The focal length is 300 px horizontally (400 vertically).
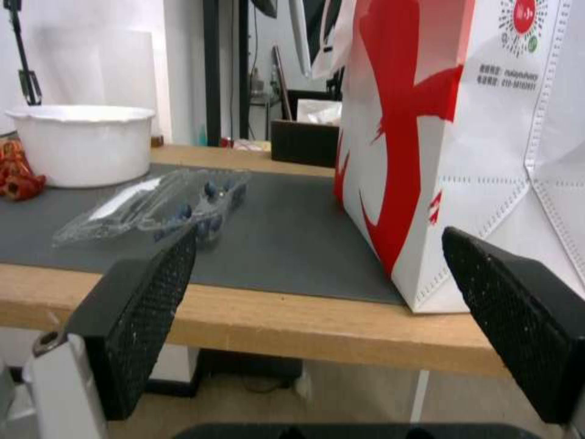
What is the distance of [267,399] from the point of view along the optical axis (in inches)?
46.21

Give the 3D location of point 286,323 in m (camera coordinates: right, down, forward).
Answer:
(-0.006, 0.066, 0.256)

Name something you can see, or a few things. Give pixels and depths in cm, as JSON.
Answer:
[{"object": "bag", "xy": [462, 122], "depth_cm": 22.8}]

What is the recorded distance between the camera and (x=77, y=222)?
36.8cm

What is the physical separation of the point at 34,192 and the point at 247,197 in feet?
1.089

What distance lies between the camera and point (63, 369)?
0.197ft

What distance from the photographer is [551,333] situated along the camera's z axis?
69 mm

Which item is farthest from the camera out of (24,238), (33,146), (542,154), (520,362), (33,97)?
(33,97)

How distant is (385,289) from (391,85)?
0.151m

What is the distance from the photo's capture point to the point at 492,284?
0.091 metres

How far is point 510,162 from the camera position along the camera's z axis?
24.4 centimetres

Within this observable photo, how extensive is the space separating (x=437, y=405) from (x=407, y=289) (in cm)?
115.1

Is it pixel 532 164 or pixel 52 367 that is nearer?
pixel 52 367

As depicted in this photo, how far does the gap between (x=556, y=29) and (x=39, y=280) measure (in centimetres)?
48.0

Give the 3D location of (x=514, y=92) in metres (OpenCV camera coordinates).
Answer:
(0.173, -0.076, 0.230)

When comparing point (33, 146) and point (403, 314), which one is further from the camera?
point (33, 146)

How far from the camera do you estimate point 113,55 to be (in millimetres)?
811

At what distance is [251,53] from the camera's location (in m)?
2.636
